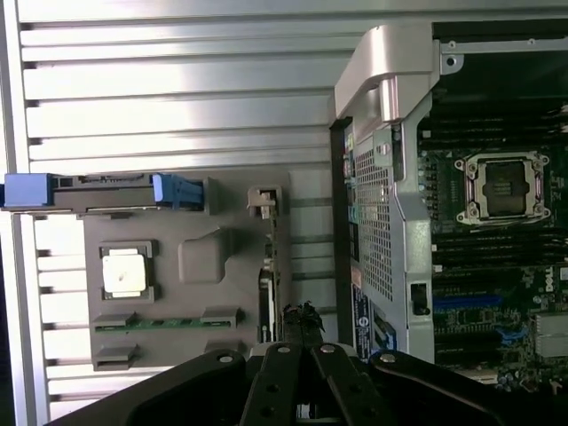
**Find the depth of pixel (486,271).**
about 36.8 cm

**Find the depth of pixel (248,325).**
about 37.7 cm

**Find the depth of pixel (239,317).**
about 37.7 cm

**Find the depth of pixel (63,98).**
about 37.1 cm

**Find the depth of pixel (550,183).**
about 36.7 cm

**Find the depth of pixel (84,386).**
about 38.2 cm

**Pixel (431,328) — depth?**
about 21.5 cm

**Can you estimate how far pixel (84,386) is from pixel (550,183)?**
about 55.1 cm

